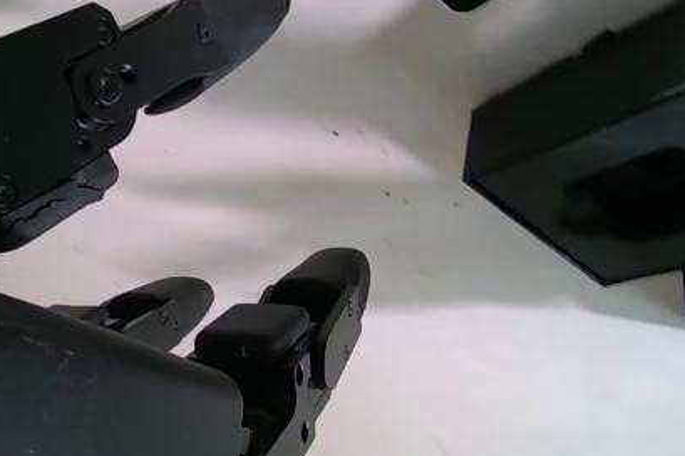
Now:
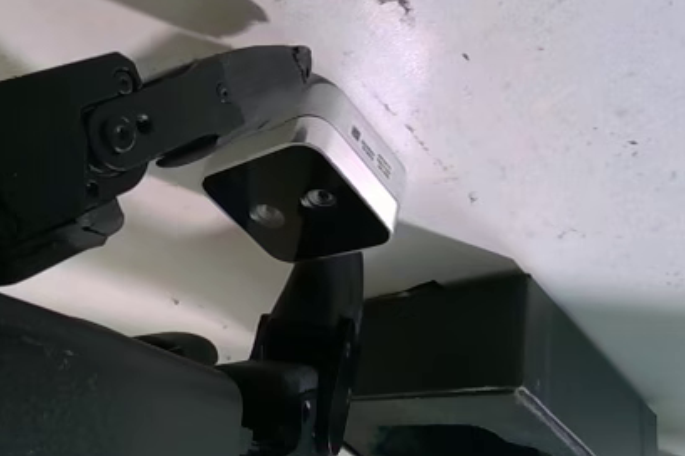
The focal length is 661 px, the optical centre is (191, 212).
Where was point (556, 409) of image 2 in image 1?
out of view
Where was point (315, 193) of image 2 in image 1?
out of view
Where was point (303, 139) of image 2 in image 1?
out of view
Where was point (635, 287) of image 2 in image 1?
out of view
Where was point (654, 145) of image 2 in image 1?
out of view
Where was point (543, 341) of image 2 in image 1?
out of view
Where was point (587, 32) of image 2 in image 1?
out of view
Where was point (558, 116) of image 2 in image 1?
out of view
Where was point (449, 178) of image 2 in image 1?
out of view
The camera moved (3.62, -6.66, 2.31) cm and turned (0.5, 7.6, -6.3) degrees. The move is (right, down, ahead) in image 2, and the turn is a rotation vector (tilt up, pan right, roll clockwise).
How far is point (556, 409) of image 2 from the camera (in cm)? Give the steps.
In image 1: out of view, so can't triangulate
Depth by eye ≈ 17.7 cm
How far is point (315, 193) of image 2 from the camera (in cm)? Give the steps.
In image 1: out of view, so can't triangulate
Depth by eye ≈ 16.4 cm
